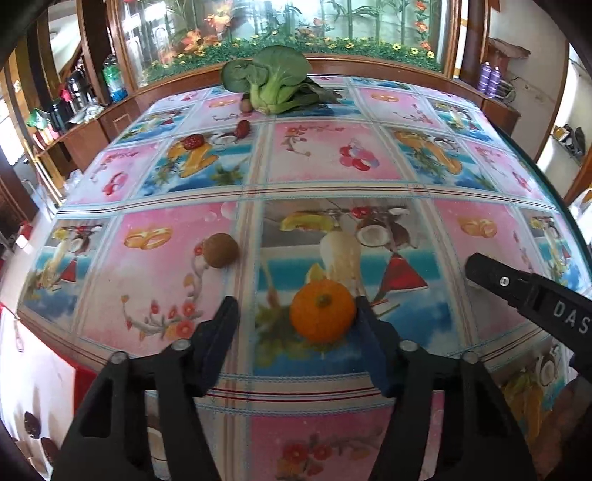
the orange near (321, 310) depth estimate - 9.8 centimetres
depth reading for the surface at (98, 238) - 16.5 centimetres
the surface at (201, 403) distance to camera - 9.3 centimetres
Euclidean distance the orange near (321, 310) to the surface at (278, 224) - 8.1 centimetres
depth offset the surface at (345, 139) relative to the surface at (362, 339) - 14.2 centimetres
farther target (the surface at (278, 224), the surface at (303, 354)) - the surface at (278, 224)
